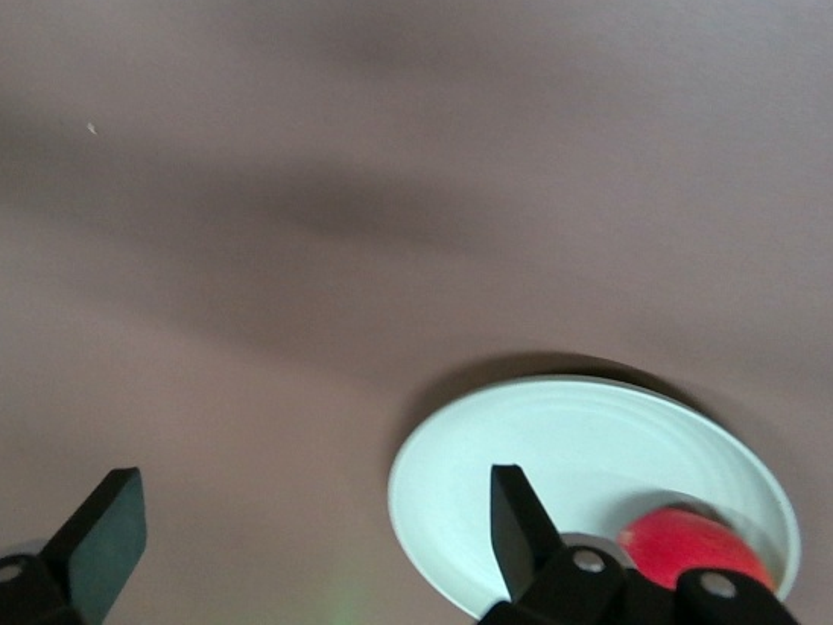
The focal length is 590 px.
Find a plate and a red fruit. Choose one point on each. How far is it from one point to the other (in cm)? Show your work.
Plate: pixel (607, 450), depth ~ 33.9 cm
Red fruit: pixel (668, 542), depth ~ 30.8 cm
Difference in the image plane ~ 4.4 cm
Depth difference = 33.9 - 30.8 = 3.1 cm
Straight-line distance = sqrt(difference in the image plane**2 + depth difference**2) = sqrt(4.4**2 + 3.1**2) = 5.4 cm
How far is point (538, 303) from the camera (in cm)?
31.8
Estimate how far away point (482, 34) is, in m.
0.270
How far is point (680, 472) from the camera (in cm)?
32.9
